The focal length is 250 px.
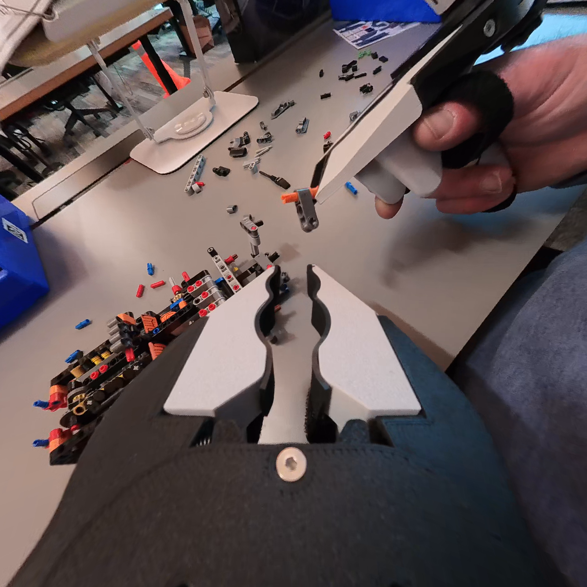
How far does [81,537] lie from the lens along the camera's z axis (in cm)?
4.1

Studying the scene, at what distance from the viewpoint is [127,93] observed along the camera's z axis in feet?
10.796

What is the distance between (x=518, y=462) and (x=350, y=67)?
553mm

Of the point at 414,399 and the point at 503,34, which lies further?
the point at 503,34

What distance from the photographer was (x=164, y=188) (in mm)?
375

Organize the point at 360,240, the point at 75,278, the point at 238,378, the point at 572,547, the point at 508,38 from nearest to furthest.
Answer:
the point at 238,378
the point at 572,547
the point at 508,38
the point at 360,240
the point at 75,278

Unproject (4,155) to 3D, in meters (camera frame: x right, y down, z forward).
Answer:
(-1.598, -0.763, 1.361)

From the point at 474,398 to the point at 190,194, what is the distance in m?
0.382

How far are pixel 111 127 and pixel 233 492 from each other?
4024 millimetres

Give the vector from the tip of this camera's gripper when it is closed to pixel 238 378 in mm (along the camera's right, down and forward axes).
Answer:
(-16, 40, -81)

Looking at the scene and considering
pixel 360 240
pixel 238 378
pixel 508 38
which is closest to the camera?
pixel 238 378

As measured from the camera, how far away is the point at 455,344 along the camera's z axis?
0.565ft

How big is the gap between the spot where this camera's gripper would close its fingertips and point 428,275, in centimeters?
12.2

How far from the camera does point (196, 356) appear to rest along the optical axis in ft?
0.254

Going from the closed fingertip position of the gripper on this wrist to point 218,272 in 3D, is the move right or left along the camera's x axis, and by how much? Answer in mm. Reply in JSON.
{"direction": "left", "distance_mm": 80}

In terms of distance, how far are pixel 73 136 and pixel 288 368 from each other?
14.191 ft

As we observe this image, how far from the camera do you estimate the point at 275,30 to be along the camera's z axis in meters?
0.538

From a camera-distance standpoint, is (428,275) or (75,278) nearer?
(428,275)

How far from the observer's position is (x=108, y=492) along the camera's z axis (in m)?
0.048

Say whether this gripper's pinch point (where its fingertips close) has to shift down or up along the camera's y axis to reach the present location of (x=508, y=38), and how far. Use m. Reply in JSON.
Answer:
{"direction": "up", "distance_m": 0.138}

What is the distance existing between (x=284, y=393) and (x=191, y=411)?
0.131m

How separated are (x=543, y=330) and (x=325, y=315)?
13.8cm

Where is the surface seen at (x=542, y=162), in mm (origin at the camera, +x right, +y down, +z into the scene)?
(161, -85, 160)

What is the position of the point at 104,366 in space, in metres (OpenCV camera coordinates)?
(-0.149, 0.058, 0.194)

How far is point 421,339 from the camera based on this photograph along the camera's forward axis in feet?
0.589

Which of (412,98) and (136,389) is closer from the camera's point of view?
(136,389)

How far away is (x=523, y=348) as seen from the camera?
144 mm
